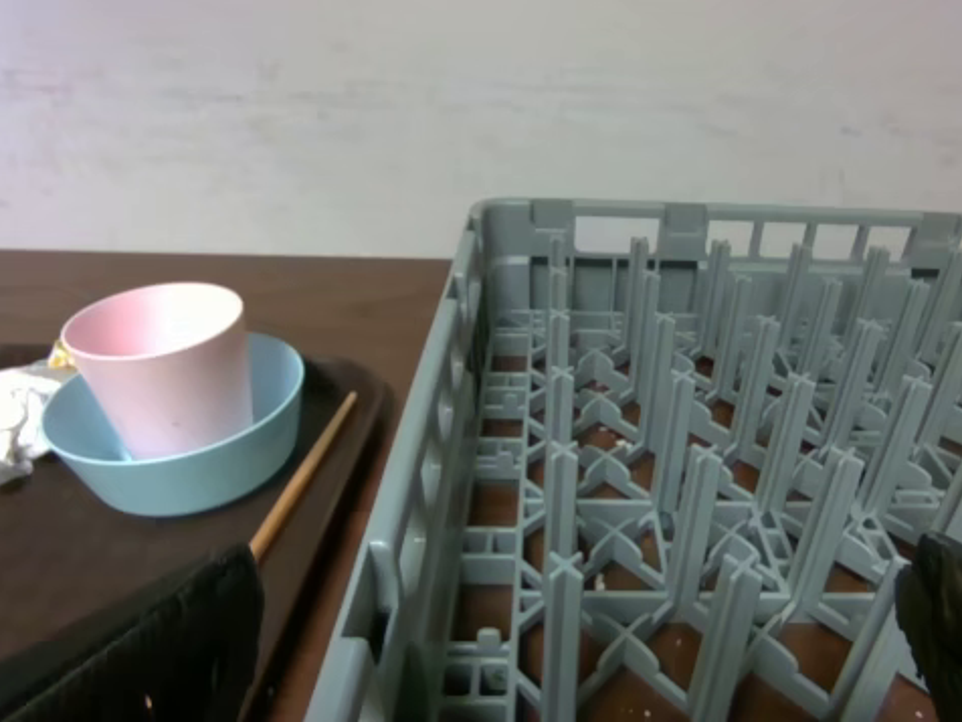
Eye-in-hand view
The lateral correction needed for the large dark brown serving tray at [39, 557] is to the left.
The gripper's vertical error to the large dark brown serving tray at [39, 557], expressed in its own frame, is 13.4cm down.
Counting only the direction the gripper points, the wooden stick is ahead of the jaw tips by 19.3cm.
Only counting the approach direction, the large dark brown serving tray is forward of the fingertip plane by 15.6cm.
